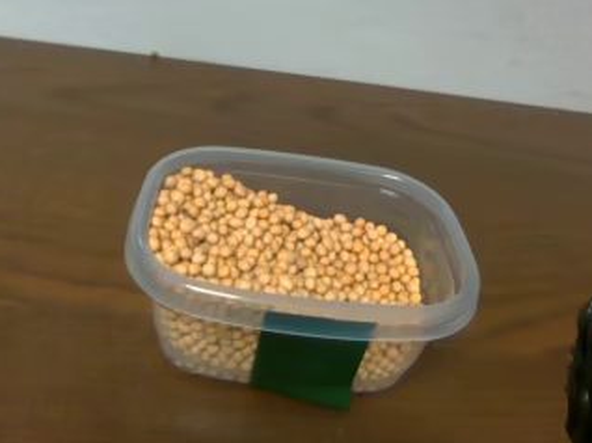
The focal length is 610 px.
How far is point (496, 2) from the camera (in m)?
0.58
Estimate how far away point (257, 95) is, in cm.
55.8
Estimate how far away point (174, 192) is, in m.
0.29
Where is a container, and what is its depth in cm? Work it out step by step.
Position in the image: (213, 317)
Opposite edges: (124, 253), (478, 289)
Size in the image = sqrt((478 - 124)**2 + (289 - 253)**2) = 356 px
Physical size ~ 15.1 cm
Distance from the camera = focal length * physical size / size in the image = 610 * 15.1 / 356 = 25.9 cm
